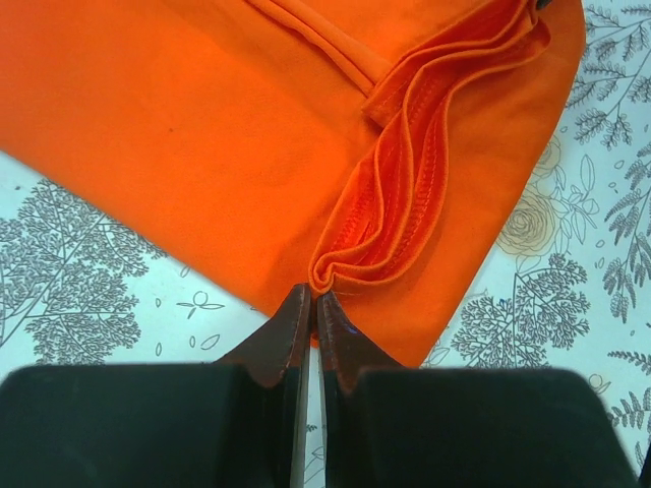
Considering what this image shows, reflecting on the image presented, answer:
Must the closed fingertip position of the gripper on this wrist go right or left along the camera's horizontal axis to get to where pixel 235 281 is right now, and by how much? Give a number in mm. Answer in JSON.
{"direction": "left", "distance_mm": 37}

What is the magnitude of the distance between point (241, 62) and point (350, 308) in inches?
5.25

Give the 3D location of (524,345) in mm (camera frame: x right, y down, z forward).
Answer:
(105, 49, 201)

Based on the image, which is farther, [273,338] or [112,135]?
[112,135]

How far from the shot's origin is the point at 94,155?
18.7 centimetres

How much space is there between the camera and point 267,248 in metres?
0.188

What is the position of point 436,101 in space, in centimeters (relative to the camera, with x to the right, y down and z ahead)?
(5.8, -7.1, 19.1)

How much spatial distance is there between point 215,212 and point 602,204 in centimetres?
20.6

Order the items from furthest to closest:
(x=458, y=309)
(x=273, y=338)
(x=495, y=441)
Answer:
(x=458, y=309) → (x=273, y=338) → (x=495, y=441)

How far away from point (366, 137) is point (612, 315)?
0.160 meters

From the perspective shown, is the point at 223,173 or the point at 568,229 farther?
the point at 568,229

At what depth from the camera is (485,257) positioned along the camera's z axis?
0.672 feet

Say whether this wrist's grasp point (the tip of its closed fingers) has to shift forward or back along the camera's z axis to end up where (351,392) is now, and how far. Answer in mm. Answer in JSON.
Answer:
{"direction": "back", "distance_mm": 109}

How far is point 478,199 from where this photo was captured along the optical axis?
197mm

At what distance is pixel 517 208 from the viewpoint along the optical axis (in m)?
0.210

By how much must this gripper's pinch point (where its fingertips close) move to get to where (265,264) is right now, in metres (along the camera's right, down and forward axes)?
(-0.023, -0.010, 0.038)

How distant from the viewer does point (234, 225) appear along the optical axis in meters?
0.189

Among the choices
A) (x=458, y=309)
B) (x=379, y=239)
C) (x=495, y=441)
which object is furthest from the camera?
(x=458, y=309)

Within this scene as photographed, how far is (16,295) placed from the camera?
7.08 inches

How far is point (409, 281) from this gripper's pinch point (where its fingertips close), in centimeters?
5.8

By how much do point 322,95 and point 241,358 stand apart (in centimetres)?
15.6

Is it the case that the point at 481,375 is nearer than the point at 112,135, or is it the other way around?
the point at 481,375

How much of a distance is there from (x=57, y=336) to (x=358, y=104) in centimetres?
18.0

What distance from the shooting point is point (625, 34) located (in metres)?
0.231

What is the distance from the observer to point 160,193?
0.616ft

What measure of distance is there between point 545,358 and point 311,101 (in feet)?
0.578

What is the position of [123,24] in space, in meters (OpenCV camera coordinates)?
(-0.097, -0.111, 0.196)
